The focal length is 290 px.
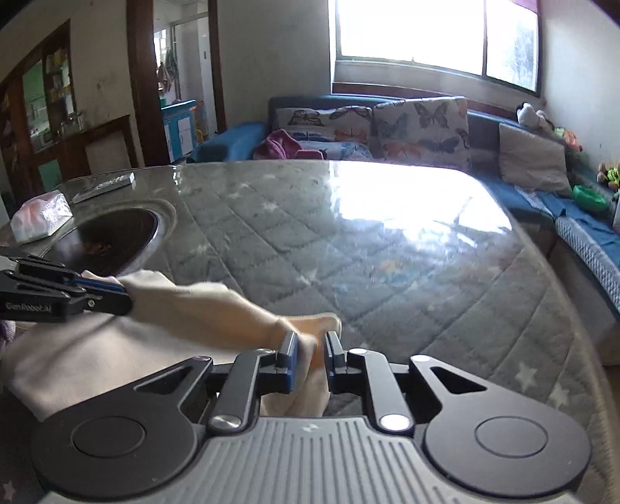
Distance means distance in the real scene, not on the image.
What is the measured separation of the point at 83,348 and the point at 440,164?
71.61 inches

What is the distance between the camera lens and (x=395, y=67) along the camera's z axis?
1.967m

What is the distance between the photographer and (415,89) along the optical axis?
188.3cm

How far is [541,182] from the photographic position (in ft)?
4.395

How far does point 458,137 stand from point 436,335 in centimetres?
175.8

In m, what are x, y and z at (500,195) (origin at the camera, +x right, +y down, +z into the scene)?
(1.017, -0.394, 1.264)

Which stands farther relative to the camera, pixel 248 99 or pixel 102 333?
pixel 248 99

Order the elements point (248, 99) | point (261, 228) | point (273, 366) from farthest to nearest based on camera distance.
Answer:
point (248, 99) > point (261, 228) > point (273, 366)

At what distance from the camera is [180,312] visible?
0.199 metres

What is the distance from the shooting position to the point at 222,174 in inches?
19.96

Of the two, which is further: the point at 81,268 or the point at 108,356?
the point at 81,268

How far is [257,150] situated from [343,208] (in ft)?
4.284

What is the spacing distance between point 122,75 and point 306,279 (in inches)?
107.50

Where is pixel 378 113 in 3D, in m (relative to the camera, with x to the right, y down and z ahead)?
(0.419, -0.949, 1.547)

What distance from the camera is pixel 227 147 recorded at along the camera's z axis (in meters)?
1.240

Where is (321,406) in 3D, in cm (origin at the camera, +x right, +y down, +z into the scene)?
(0.6, 7.4, 14.4)

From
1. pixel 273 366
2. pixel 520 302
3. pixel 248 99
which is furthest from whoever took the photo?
pixel 248 99

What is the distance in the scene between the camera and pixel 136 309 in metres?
0.207

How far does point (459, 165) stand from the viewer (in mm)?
1533

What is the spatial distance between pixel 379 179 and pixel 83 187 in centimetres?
73.4

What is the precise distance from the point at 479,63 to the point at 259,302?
299.1 cm

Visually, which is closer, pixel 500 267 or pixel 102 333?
pixel 102 333

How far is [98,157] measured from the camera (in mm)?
2092
